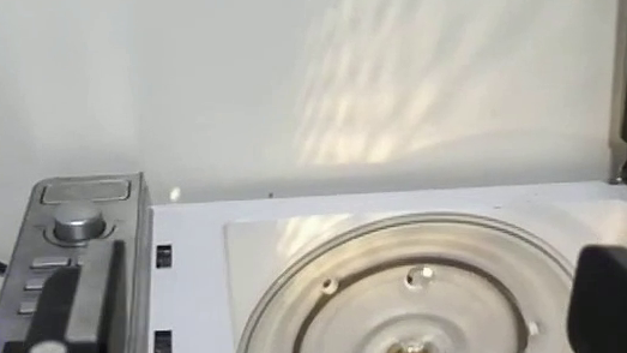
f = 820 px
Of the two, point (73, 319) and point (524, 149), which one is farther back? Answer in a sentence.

Point (524, 149) is farther.

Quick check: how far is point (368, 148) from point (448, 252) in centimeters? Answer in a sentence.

They're about 9.3 cm apart.

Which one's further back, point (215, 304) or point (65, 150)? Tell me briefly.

Point (65, 150), I'd say.

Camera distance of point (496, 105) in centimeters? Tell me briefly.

Somewhere near 61.1 cm.

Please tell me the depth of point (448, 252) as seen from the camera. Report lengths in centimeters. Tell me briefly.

60.7 cm, roughly.

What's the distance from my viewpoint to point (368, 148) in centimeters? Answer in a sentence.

The camera is 61.0 cm from point (368, 148).

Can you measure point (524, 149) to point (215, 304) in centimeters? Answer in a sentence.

I get 27.3 cm.

